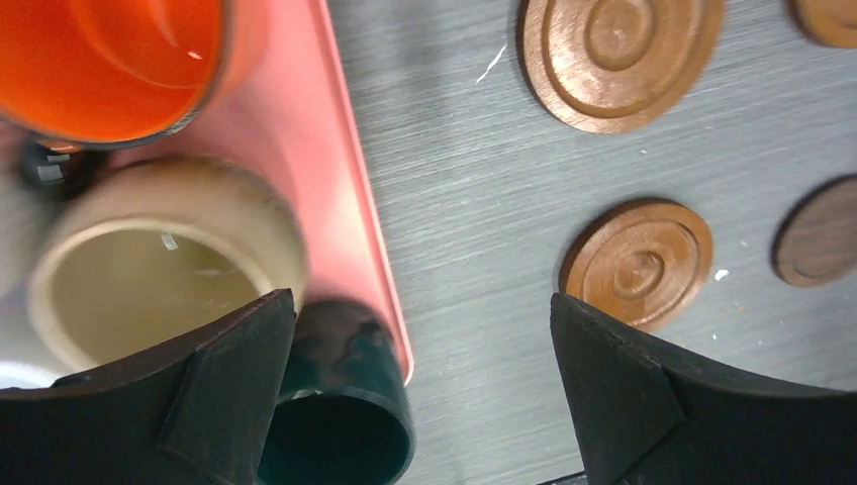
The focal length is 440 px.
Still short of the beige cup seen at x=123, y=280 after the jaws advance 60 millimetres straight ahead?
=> no
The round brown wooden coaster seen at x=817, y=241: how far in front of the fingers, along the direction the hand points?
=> roughly 12.5 centimetres
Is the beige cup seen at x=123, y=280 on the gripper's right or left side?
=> left
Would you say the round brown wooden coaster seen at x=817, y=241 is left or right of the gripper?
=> right
